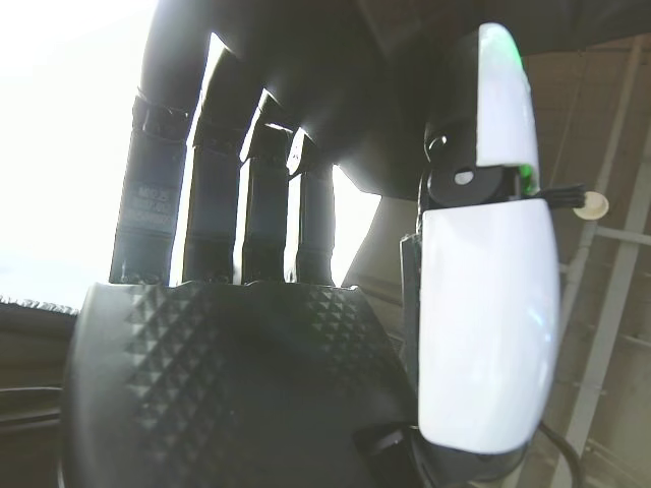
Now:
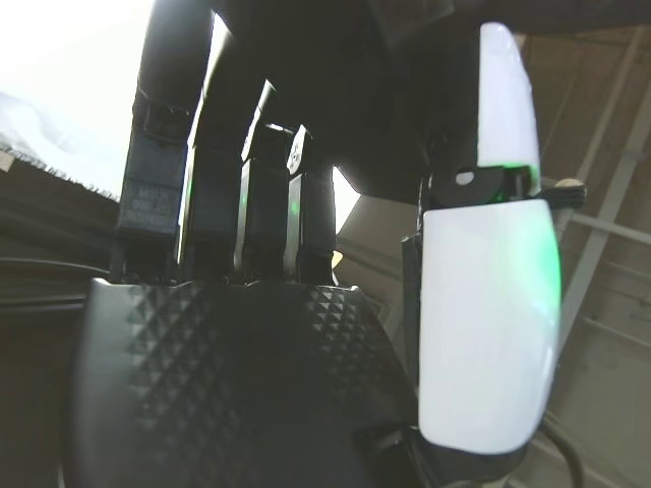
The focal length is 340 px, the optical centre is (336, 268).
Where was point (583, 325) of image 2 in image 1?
[624, 344]
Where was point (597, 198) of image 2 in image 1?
[621, 209]
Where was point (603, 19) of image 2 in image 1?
[605, 32]
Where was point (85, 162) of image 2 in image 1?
[23, 276]
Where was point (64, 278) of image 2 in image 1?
[18, 399]
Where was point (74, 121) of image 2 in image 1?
out of view
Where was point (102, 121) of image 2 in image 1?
[36, 231]
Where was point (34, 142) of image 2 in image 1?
out of view
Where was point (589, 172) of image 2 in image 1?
[608, 182]
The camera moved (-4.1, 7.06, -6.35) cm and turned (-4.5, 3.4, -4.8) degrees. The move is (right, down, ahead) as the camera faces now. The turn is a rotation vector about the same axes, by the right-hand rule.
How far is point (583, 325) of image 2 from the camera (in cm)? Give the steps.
Same point in image 1: (624, 344)
Lens distortion: too large to triangulate
Depth by eye ≈ 223.3 cm
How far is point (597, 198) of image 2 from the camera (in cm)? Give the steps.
Same point in image 1: (621, 209)
Lens distortion: too large to triangulate
Depth by eye ≈ 220.4 cm
